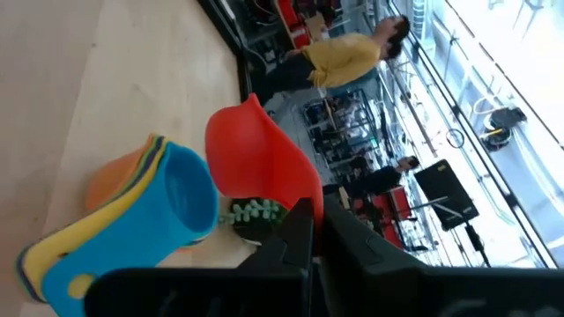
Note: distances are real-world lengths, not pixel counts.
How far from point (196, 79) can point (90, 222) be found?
31.8 centimetres

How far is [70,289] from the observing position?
0.115 meters

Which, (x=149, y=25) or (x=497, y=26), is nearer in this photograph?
(x=149, y=25)

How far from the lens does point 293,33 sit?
10.775 ft

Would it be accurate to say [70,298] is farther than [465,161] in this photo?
No

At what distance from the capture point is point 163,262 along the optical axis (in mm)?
239

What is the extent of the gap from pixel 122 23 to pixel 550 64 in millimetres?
3753

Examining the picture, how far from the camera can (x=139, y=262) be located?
138 mm

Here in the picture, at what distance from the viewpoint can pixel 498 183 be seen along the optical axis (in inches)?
113.07

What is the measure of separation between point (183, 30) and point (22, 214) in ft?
1.132

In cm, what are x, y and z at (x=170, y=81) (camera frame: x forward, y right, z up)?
(34.0, -13.5, 9.4)

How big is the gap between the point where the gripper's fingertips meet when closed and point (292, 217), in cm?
2.5

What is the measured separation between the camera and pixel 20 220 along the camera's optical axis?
15.2 centimetres

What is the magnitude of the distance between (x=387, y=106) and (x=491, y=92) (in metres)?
1.278

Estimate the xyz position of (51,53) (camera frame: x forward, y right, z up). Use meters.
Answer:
(0.200, -0.165, 0.076)

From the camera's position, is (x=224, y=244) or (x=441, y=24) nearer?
(x=224, y=244)

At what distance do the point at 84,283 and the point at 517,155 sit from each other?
14.144 ft

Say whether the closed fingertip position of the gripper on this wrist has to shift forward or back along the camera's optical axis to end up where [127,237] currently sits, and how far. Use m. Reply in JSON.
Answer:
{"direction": "forward", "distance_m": 0.027}

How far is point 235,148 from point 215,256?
0.198 meters

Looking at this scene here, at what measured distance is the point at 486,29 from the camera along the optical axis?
3343mm

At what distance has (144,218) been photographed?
0.147 meters

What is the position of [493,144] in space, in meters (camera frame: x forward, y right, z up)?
(3.487, 2.596, 0.187)

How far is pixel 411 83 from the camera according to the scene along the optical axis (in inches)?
166.09

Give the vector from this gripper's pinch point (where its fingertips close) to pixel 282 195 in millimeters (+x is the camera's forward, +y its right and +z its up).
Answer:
(47, -11, -1)

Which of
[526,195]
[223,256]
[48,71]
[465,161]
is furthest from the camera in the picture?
[465,161]

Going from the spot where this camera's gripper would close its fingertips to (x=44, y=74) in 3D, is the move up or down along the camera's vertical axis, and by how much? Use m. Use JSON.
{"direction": "up", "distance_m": 0.076}

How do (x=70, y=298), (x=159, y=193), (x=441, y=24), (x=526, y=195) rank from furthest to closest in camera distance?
(x=441, y=24), (x=526, y=195), (x=159, y=193), (x=70, y=298)
